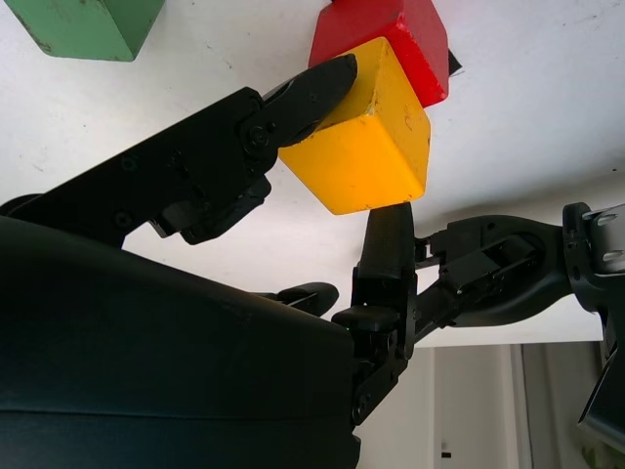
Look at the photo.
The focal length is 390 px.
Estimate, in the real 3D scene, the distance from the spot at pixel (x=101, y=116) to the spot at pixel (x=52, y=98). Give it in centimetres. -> 3.5 cm
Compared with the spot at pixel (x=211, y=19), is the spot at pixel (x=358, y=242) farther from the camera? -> yes
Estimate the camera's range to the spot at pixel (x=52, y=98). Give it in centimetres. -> 29.0 cm
